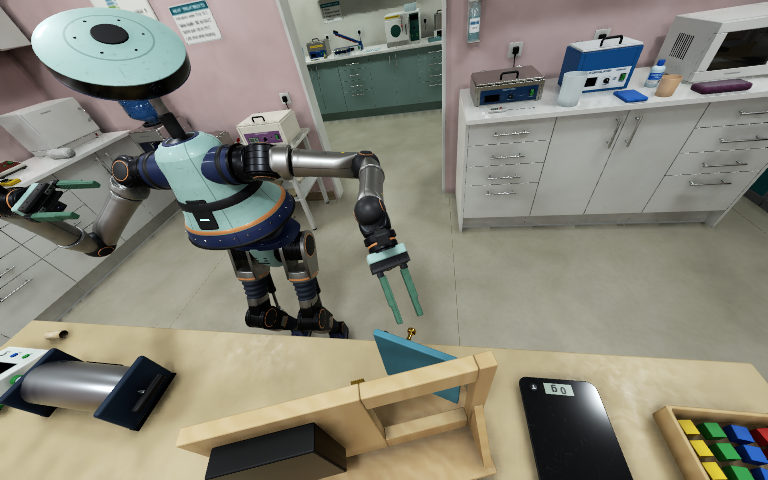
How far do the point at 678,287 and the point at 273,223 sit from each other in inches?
88.33

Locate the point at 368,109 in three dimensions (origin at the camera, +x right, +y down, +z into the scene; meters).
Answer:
(-0.258, -2.170, 4.478)

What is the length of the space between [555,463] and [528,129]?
1596 mm

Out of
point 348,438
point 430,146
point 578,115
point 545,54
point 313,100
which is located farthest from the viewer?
point 430,146

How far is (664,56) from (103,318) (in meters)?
4.23

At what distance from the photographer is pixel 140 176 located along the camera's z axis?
81.3 centimetres

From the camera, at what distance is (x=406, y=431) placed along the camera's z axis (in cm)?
57.0

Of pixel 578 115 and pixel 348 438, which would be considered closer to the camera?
pixel 348 438

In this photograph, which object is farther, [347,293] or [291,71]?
[291,71]

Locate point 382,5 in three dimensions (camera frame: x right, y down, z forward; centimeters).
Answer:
(-2.2, -343.2, 394.1)

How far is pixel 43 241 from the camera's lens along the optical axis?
6.635 ft

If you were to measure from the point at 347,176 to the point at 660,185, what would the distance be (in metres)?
2.08

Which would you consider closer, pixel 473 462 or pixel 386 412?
pixel 473 462

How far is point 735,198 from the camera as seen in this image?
1703 millimetres

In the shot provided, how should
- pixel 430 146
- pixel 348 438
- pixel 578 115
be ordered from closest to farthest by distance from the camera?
pixel 348 438, pixel 578 115, pixel 430 146

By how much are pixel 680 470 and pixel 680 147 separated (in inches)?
71.06

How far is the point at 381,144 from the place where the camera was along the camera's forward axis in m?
3.68

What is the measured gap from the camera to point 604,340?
4.707 feet

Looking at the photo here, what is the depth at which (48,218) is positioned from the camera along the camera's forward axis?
0.61 meters

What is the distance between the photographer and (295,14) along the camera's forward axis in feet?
13.61

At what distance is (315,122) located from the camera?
230.4 cm

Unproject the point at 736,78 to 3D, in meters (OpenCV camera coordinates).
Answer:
(1.879, -0.861, 1.436)

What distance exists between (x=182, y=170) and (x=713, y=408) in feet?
4.63
